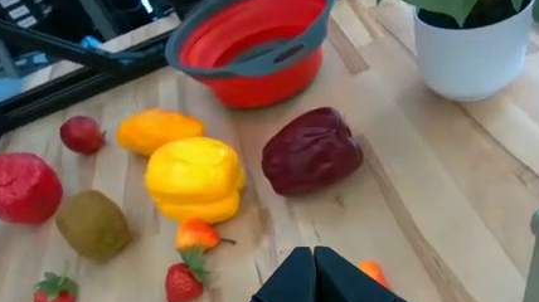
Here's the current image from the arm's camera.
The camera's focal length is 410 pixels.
> If you average the pixel positions of the yellow pepper at pixel (195, 171) and the maroon fruit at pixel (79, 132), is the result to the right or left of the yellow pepper at pixel (195, 171)?
Options: right | left
left
> Would you be wrong to say the maroon fruit at pixel (79, 132) is in neither the centre nor the right of the picture?
Options: yes | no
no
> Assuming identical actual sizes, which would cover more pixels: the yellow pepper at pixel (195, 171) or the maroon fruit at pixel (79, 132)?
Options: the yellow pepper | the maroon fruit
the yellow pepper
> When painting this scene from back to front, would the maroon fruit at pixel (79, 132) be painted after the yellow pepper at pixel (195, 171)?
Options: no | yes
no
